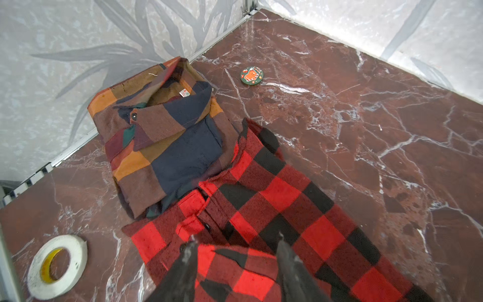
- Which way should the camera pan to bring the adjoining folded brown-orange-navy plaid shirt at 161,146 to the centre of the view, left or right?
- Left.
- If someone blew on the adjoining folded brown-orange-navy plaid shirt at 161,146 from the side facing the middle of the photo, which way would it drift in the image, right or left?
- Left.
